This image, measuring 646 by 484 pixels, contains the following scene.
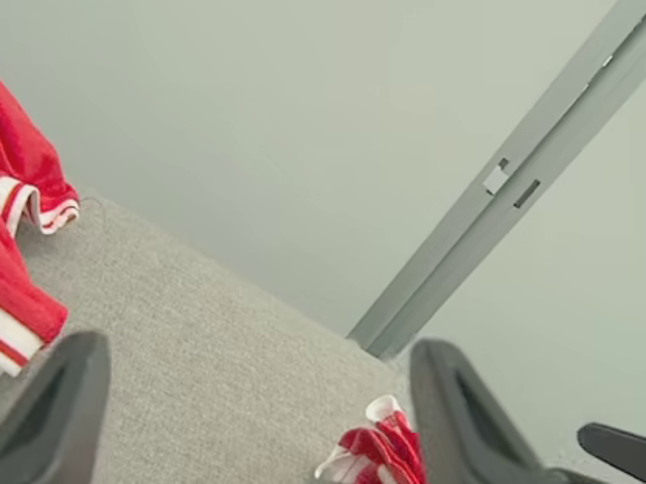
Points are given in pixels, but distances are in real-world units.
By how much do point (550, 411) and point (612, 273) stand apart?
183mm

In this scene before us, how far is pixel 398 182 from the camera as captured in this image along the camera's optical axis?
0.751m

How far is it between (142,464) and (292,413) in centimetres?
11.3

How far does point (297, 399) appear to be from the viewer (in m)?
0.393

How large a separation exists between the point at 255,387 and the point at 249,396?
1.2 centimetres

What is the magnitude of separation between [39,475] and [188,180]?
2.122 ft

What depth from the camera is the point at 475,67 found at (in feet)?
2.310

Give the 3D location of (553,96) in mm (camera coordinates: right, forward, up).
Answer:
(210, 743, 131)

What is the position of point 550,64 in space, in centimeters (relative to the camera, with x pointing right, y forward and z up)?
(19.8, 71.4, 15.5)

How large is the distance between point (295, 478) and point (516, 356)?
57.7 centimetres

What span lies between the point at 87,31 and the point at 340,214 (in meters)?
0.290

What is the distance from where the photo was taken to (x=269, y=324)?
1.498 feet

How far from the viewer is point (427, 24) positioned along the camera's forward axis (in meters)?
0.676

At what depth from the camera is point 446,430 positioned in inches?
3.74

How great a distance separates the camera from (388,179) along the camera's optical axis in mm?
748

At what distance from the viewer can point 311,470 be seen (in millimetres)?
347

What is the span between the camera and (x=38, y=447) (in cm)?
8.2

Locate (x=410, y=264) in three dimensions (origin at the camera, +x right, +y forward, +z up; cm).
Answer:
(9.0, 80.5, -2.5)
